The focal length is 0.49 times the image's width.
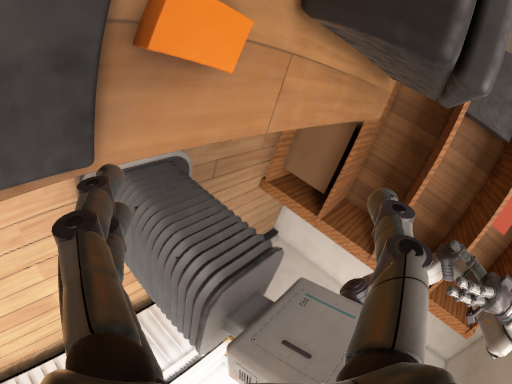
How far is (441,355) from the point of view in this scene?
2034mm

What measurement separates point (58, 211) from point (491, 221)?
233.2 cm

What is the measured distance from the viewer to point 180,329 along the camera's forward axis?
28.69 inches

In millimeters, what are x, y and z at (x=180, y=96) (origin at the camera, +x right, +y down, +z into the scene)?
(-79, -100, 242)

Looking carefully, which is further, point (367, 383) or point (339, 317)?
point (339, 317)

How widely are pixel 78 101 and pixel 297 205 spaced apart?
193.2 cm

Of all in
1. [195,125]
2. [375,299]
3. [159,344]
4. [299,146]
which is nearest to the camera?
[375,299]

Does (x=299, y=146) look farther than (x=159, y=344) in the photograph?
Yes

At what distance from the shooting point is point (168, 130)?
25.6 cm

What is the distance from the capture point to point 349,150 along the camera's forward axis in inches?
74.48

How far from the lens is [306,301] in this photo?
642 millimetres

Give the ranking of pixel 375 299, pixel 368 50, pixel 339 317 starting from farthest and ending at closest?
pixel 339 317 → pixel 368 50 → pixel 375 299

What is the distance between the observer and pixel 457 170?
1559mm

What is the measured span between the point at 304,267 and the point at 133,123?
2.908m

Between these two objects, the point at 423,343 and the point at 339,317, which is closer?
the point at 423,343

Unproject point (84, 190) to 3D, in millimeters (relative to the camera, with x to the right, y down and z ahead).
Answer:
(-72, -1, 87)

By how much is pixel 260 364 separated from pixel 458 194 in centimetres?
204.5

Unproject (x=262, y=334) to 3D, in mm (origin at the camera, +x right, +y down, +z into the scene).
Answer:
(16, 344, 537)

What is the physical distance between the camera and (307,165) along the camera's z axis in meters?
2.019

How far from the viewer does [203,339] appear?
24.52 inches

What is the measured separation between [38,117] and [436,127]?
2.215 m

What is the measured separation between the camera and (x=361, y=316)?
62 mm

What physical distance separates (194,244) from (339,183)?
4.375 feet
